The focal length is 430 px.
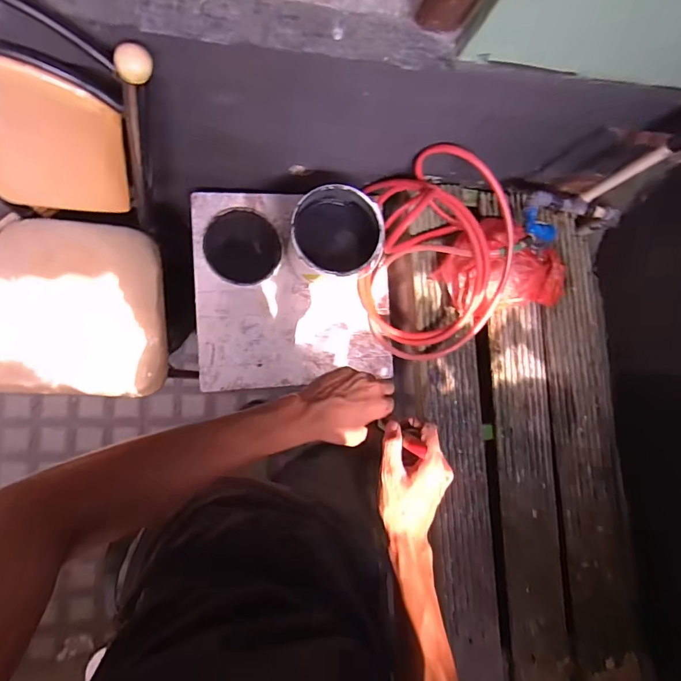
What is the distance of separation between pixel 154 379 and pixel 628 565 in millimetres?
1177

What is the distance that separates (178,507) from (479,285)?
70.7cm

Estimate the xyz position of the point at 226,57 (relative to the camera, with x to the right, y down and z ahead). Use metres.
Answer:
(-0.174, -0.432, 0.653)

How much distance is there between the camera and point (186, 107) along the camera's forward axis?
0.707 meters

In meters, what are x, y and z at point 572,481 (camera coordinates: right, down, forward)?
(0.553, 0.337, 1.019)

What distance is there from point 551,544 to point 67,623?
38.52 inches

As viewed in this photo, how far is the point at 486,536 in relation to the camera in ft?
3.248

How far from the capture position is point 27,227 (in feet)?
2.839

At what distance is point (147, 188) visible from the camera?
80.3cm

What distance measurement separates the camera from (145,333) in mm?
889

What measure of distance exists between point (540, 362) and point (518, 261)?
24.8cm

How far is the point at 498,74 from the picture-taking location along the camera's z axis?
0.631 m

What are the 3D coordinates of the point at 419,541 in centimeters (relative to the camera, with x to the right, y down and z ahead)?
(8.6, 21.9, 46.7)

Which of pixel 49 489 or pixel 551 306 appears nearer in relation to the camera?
pixel 49 489

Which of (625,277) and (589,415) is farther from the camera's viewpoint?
(625,277)

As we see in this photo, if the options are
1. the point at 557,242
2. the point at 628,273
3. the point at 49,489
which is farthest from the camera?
the point at 628,273

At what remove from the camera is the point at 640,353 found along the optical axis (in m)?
1.389

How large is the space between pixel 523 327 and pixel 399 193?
435mm

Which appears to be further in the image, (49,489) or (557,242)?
(557,242)

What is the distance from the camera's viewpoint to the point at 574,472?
1.022 metres

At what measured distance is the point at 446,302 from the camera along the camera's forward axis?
982mm

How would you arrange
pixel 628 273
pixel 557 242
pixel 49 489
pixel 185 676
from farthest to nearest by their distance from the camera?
pixel 628 273 > pixel 557 242 > pixel 185 676 > pixel 49 489

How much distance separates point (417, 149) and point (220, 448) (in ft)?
2.458
